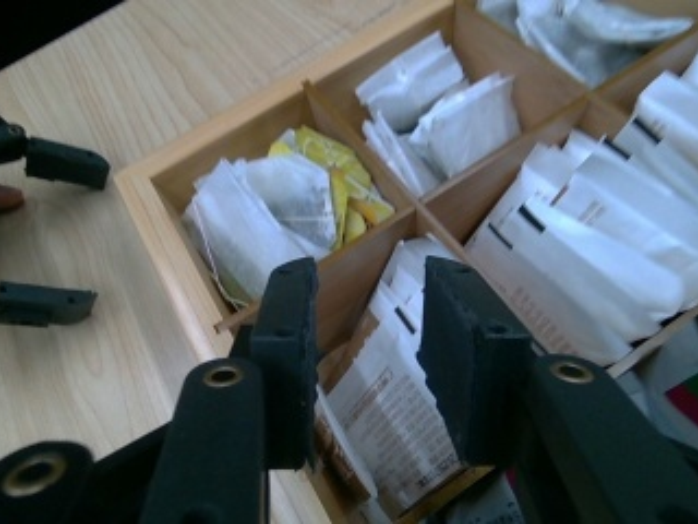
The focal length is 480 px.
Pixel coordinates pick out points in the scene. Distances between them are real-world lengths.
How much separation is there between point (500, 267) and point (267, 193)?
84 millimetres

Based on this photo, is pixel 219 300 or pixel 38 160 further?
pixel 38 160

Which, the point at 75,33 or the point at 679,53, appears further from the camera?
the point at 75,33

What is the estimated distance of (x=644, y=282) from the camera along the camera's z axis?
12.7cm

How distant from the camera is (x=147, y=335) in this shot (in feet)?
0.735

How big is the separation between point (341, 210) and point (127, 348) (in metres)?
0.133

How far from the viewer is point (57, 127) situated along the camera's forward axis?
306 millimetres

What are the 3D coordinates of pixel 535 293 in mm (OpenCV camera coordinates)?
(51, 9, 133)

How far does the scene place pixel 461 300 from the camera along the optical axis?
8.3 centimetres

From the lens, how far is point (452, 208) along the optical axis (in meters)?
0.154

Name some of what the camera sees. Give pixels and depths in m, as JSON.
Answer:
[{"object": "yellow packet", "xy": [337, 177], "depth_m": 0.165}]

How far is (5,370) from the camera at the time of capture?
0.745ft

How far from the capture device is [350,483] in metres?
0.140

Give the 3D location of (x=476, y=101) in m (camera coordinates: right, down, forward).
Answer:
(0.047, -0.059, 0.175)

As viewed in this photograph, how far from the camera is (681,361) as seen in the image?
120mm

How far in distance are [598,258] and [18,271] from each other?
11.01 inches

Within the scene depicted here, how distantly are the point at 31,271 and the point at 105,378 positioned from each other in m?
0.086

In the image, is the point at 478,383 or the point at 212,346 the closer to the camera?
the point at 478,383
